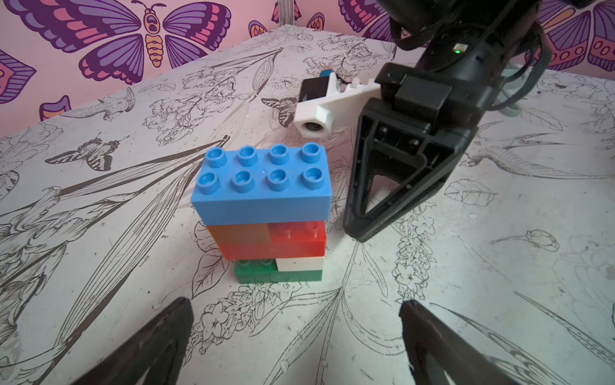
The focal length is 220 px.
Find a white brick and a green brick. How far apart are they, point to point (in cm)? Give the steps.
White brick: pixel (299, 263), depth ≈ 14.1 cm
Green brick: pixel (266, 275), depth ≈ 15.4 cm
Difference across the image ≈ 2.7 cm
Depth difference = 15.4 − 14.1 = 1.3 cm
Total distance = √(difference across the image² + depth difference²) = √(2.7² + 1.3²) = 3.0 cm
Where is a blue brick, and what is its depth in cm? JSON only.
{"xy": [262, 186], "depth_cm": 9.6}
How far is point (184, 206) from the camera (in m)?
0.216
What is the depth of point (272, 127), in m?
0.301
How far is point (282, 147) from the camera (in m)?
0.105
